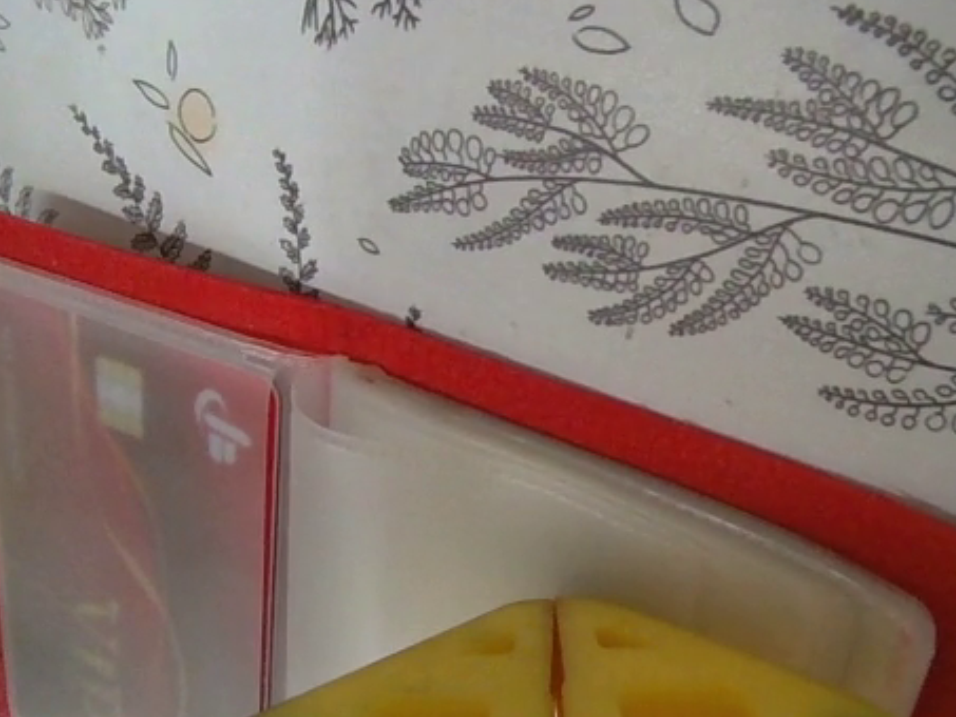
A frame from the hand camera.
- Where is the wallet at (501,395) vertically relative to where my hand is pointing, in the wrist camera image? In inches, please.
- Roughly 0.9 inches up.
- lateral offset of the red card at (129,517) from the gripper fingers? In inches, please.
- It's 2.5 inches left.
- how far do I still have to push forward to be even with the wallet at (501,395)
In inches, please.
- It's 0.6 inches.
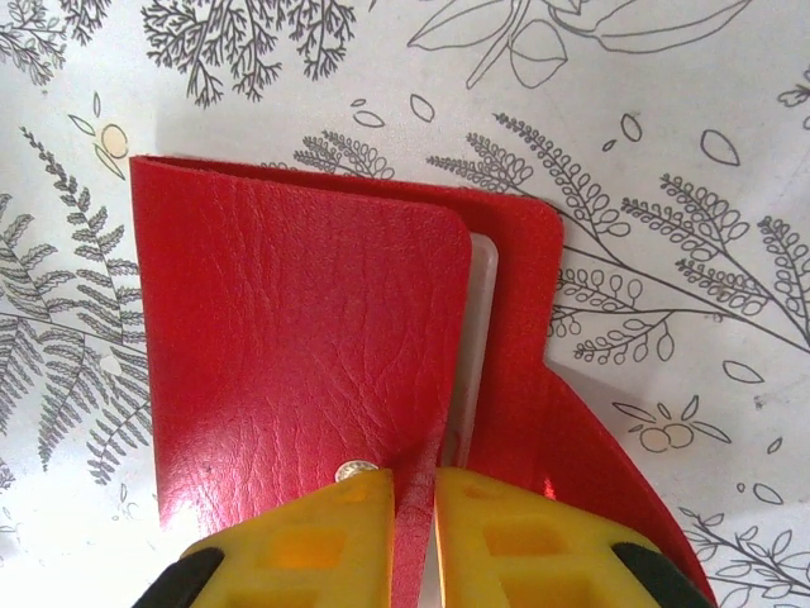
- Where is the pale inner pocket at (475,342) vertically relative to where my hand is pointing, in the wrist camera image? In inches, please.
- Roughly 1.2 inches up.
- lateral offset of the pale inner pocket at (475,342) from the gripper fingers? In inches, please.
- It's 0.4 inches right.
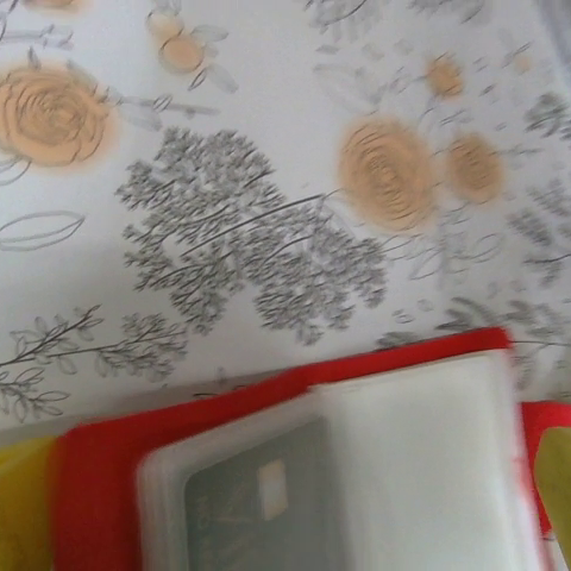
- Where is the card holder at (303,476) vertically relative to where my hand is pointing, in the wrist camera image? In inches, please.
- Roughly 1.1 inches down.
